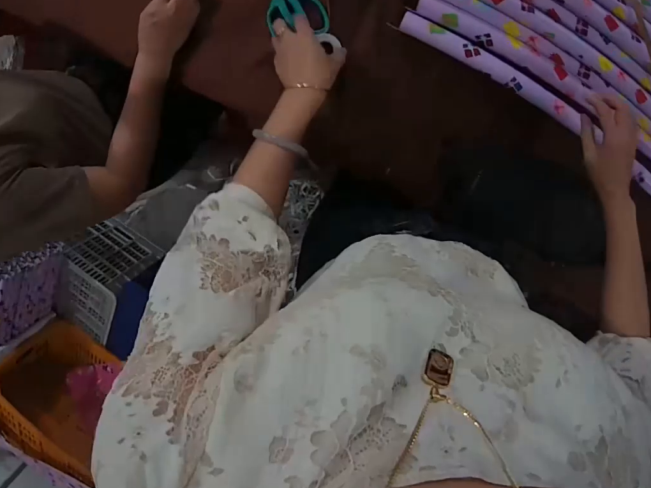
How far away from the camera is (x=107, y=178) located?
527 mm

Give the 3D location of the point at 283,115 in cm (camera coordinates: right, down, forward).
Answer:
(-4.5, -14.2, 41.5)

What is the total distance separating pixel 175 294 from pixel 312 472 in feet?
0.587

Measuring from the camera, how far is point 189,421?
17.1 cm

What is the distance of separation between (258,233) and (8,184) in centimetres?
36.1

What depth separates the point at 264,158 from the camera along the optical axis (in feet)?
1.329

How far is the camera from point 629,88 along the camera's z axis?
0.406 m

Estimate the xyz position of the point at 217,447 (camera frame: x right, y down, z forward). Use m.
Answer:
(-0.049, 0.098, 0.163)

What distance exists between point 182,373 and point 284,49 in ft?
1.309

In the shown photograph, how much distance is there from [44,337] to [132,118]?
1101 millimetres

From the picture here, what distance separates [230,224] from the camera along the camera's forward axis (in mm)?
367

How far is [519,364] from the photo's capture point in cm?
22.1

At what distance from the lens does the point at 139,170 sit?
23.08 inches

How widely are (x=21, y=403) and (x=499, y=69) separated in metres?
1.713

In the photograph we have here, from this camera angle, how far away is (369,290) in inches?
10.17

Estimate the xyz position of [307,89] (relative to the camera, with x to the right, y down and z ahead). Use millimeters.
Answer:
(-19, -177, 426)

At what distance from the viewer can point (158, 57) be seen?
0.486 meters
